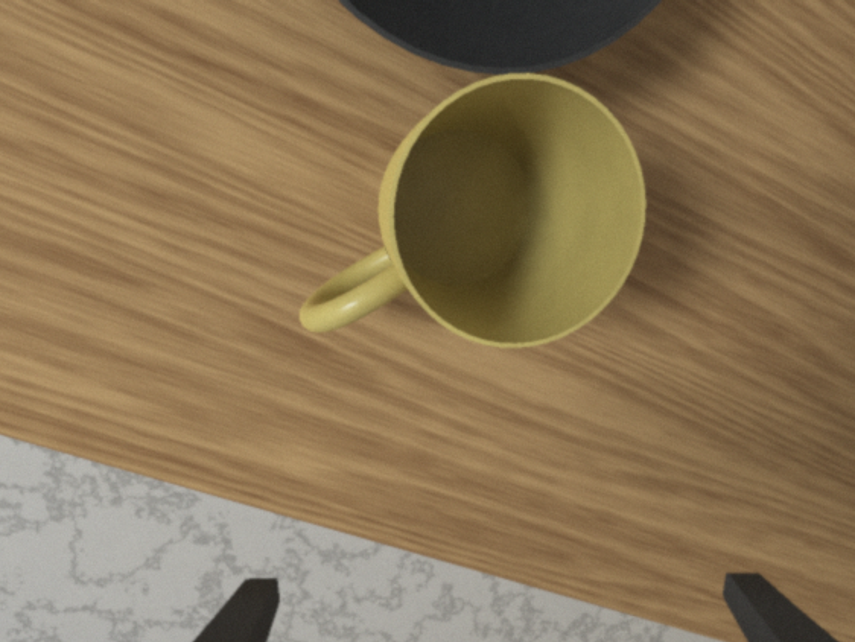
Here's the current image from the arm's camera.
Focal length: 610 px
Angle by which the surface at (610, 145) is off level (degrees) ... 90
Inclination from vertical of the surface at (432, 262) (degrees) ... 90
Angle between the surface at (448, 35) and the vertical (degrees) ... 38
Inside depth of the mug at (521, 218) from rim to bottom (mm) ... 99
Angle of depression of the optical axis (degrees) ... 76
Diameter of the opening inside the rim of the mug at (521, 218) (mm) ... 79
